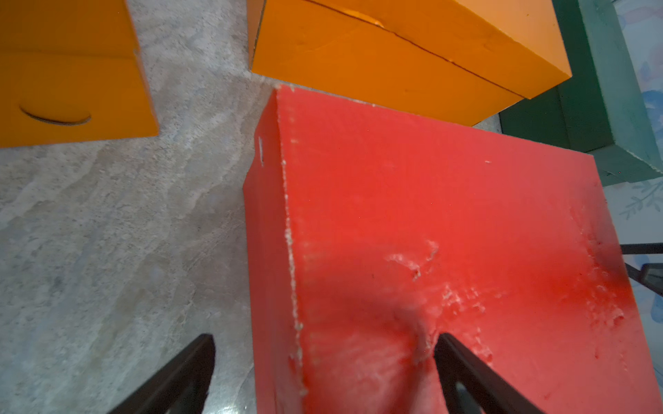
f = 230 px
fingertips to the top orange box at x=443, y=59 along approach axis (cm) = 20
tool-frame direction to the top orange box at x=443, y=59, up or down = up
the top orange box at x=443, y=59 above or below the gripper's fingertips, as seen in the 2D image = above
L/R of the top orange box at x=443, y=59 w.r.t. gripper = right
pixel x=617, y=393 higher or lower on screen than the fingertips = lower
